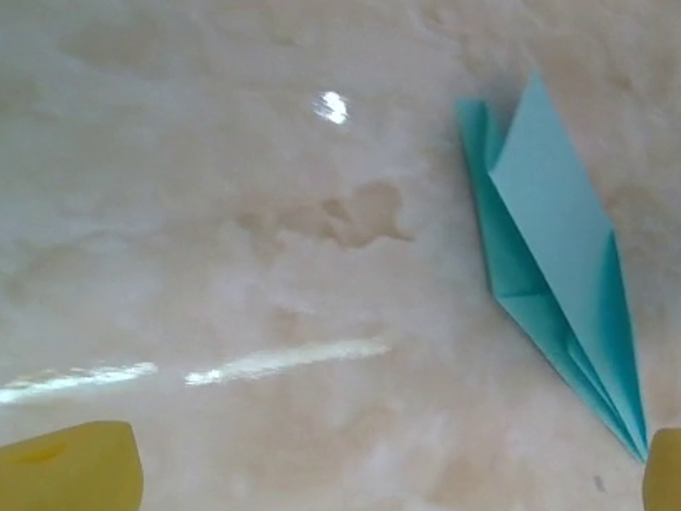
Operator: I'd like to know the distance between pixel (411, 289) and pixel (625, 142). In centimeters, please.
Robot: 18.9
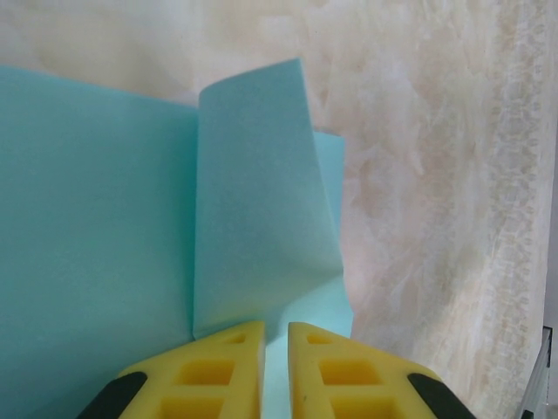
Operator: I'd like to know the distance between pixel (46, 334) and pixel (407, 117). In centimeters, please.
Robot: 15.4
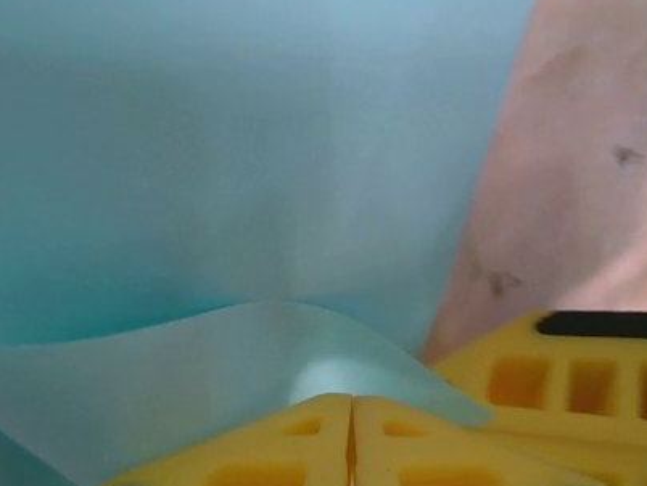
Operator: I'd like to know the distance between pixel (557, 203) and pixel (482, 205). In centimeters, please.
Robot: 3.0
